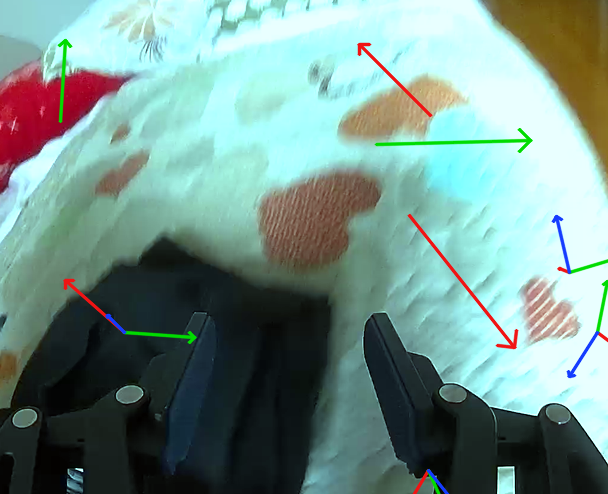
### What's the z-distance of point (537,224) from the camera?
7.8 inches

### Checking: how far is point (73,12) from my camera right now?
64.8 inches

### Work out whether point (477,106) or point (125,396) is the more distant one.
point (477,106)

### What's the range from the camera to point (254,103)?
16.1 inches

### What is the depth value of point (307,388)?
7.1 inches

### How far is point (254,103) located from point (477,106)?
10.0 inches

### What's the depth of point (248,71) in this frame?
18.6 inches

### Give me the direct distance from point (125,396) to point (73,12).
102.1 inches

